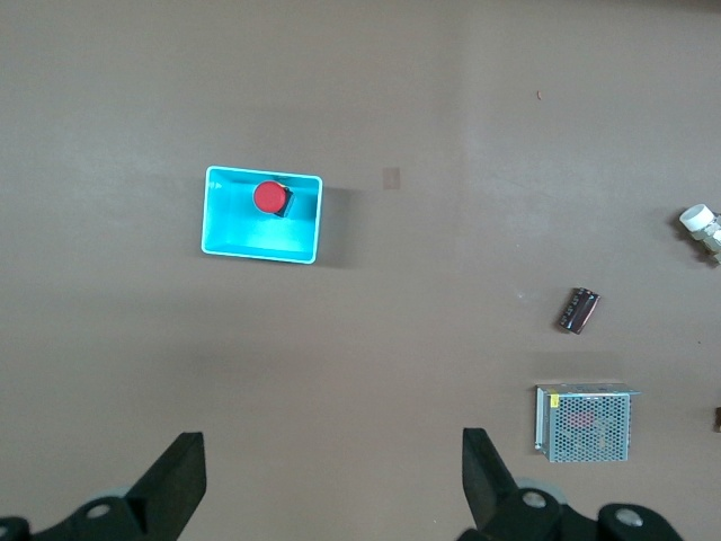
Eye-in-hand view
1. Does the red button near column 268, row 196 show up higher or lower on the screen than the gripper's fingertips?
Higher
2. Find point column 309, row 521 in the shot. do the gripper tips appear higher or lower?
Higher
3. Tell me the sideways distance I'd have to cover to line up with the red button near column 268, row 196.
Left by 0.106 metres
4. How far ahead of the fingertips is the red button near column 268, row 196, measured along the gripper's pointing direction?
~0.376 metres
